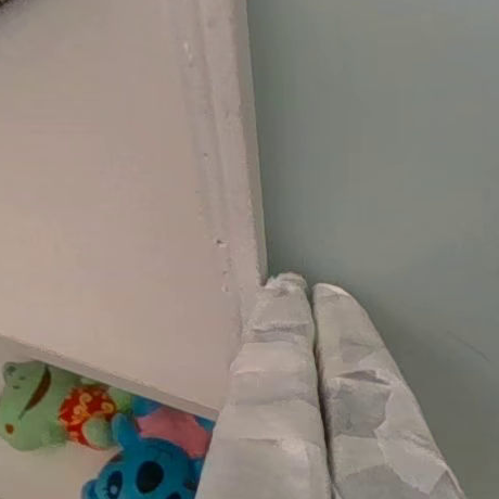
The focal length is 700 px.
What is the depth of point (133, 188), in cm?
51.4
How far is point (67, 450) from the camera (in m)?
0.931
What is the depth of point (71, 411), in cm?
88.0
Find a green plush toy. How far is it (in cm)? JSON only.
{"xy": [52, 409], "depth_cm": 88.3}
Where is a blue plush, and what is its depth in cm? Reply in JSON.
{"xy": [144, 485], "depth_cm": 81.4}
